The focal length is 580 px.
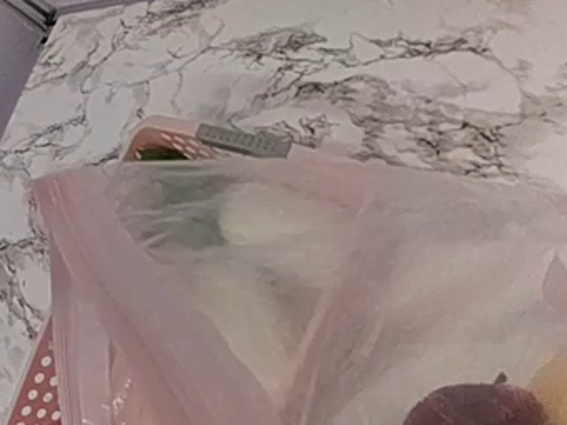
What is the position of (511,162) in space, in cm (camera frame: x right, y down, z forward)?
(15.5, -3.7, 37.3)

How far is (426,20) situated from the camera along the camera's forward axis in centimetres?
44.7

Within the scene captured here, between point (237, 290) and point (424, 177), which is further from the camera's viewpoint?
point (424, 177)

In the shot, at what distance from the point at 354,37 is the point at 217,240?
0.742ft

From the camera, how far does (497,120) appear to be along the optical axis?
0.388 metres

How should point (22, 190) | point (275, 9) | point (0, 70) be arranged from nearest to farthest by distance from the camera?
point (275, 9) < point (22, 190) < point (0, 70)

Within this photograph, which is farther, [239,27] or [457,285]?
[239,27]

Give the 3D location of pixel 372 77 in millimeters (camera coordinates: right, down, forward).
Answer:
(72, -108, 450)

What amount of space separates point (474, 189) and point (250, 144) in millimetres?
152

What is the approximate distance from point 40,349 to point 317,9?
1.233 feet

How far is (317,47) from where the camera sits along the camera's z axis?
0.487 metres

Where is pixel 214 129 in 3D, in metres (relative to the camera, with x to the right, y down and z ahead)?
(-0.047, -0.058, 0.392)

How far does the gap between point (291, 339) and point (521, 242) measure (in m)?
0.157

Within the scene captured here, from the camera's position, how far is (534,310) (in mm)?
320

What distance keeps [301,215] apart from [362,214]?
4.1 cm

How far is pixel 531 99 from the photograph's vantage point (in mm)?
382

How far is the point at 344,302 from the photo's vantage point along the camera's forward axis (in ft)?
1.180

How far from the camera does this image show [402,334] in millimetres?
345

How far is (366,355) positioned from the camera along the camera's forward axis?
346 millimetres

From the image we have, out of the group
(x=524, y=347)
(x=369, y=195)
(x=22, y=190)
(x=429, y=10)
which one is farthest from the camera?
(x=22, y=190)

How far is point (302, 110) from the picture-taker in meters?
0.470

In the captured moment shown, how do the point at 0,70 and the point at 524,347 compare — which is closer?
the point at 524,347

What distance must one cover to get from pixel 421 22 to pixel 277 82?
0.133 m
